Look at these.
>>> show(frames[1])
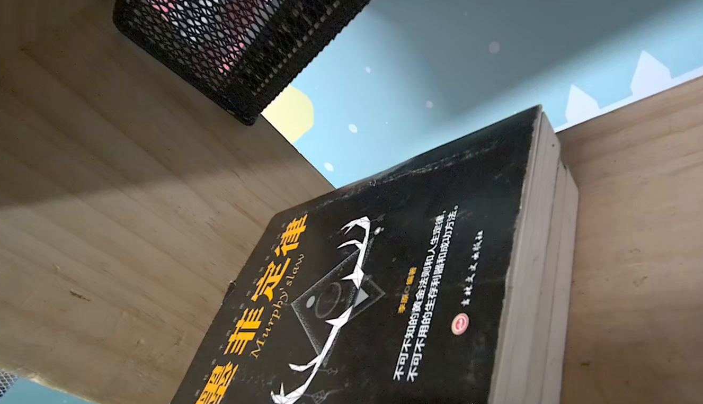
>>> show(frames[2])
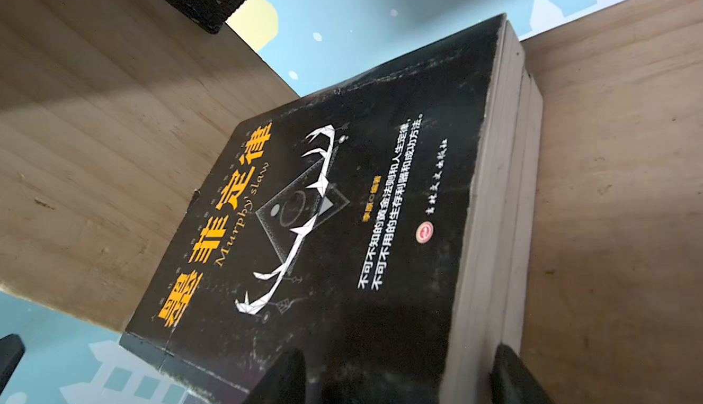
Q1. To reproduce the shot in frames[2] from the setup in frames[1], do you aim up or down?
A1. down

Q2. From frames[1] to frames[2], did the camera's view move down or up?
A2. down

